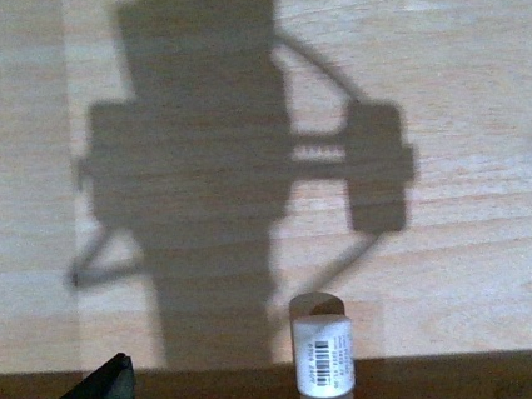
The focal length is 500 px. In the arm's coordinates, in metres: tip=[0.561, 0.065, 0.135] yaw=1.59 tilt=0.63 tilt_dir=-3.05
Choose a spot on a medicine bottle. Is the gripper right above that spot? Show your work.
Medicine bottle: pixel (324, 375)
Spot straight below the gripper: (324, 339)
Offset right in the image ≈ 0.001 m
Offset up in the image ≈ -0.017 m
Image right, in the arm's axes = (cos(yaw), sin(yaw)) = (cos(1.59), sin(1.59)) = (-0.019, 1.000)
Image up, in the arm's axes = (-sin(yaw), cos(yaw)) = (-1.000, -0.019)
Move = offset right × image right + offset up × image up = 0.001 × (-0.019, 1.000) + (-0.017) × (-1.000, -0.019) = (0.017, 0.001) m
Goal = tip + move = (0.561, 0.065) + (0.017, 0.001) = (0.578, 0.066) m
Length of the move = √(0.017² + 0.001²) = 0.017 m
Lined up (within 0.02 m)? 0.017 < 0.02, so yes
